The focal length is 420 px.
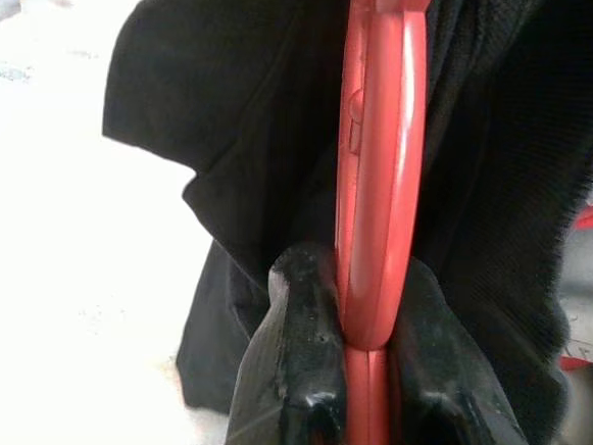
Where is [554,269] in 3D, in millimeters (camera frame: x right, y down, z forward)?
(54, 10, 83)

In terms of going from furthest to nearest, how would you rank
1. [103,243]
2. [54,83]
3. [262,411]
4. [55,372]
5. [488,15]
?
[54,83]
[103,243]
[55,372]
[488,15]
[262,411]

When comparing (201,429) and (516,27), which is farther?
(201,429)

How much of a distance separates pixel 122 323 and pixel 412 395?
73.6cm

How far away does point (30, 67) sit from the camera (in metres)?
0.870

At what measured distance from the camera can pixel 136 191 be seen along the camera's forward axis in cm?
81.3

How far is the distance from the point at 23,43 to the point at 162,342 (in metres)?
0.700

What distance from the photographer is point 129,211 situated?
2.599ft

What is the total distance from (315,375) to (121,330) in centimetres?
72.8

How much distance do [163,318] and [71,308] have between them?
148mm

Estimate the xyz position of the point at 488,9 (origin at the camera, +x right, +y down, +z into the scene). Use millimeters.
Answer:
(40, -44, 84)

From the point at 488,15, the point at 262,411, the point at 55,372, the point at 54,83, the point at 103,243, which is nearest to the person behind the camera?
the point at 262,411

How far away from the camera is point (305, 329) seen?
62 mm

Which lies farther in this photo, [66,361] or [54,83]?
[54,83]

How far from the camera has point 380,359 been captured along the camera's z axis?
64 millimetres

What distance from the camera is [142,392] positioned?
26.38 inches

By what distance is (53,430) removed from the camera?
624 millimetres

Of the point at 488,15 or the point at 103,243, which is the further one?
the point at 103,243

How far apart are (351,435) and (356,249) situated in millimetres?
28

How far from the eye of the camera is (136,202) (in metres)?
0.803

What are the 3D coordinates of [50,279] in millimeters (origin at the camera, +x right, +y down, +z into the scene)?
(-413, 96, 709)

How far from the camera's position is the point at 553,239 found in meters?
0.083

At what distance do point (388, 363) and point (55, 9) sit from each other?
1.143 metres
